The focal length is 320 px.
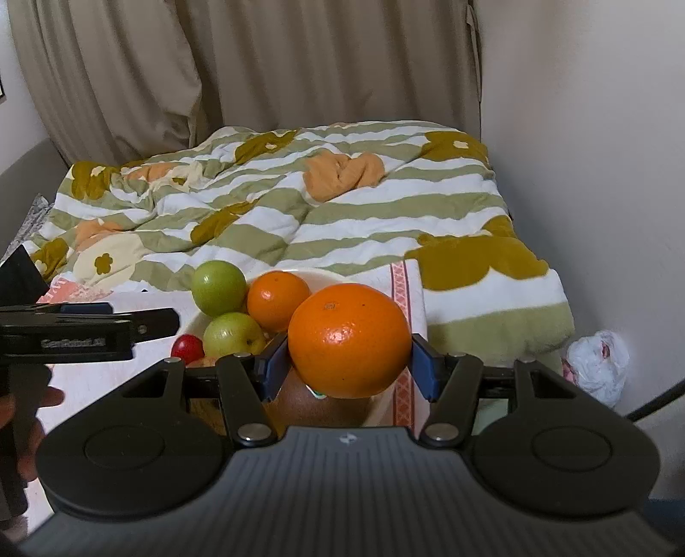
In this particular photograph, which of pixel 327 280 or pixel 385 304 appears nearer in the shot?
pixel 385 304

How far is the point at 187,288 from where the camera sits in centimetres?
57.4

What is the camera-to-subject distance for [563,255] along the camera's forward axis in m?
0.661

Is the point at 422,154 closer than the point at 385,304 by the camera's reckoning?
No

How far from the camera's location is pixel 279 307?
10.49 inches

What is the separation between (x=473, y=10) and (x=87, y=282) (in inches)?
60.67

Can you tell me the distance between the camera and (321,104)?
4.038 ft

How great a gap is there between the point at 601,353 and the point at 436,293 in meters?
0.384

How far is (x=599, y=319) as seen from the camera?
517mm

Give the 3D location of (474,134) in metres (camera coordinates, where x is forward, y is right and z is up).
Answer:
(1.136, 0.512, 0.517)

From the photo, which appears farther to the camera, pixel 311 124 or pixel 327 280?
pixel 311 124

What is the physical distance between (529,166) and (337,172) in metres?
0.552

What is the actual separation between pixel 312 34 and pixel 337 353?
4.216 feet

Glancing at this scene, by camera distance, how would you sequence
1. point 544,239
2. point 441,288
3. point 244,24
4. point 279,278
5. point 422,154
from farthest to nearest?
point 244,24
point 422,154
point 544,239
point 441,288
point 279,278

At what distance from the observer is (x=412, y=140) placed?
0.914 metres

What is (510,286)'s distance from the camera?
1.304 ft

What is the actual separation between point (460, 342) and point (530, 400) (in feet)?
1.188

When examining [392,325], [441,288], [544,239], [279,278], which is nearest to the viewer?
[392,325]

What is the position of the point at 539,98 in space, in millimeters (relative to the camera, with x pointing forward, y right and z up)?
(632, 497, 426)

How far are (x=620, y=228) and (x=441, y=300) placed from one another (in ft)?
1.309

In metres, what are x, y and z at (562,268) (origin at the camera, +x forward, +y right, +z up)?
(0.673, 0.542, -0.011)

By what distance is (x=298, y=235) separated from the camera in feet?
2.373

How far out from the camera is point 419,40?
101.2 centimetres
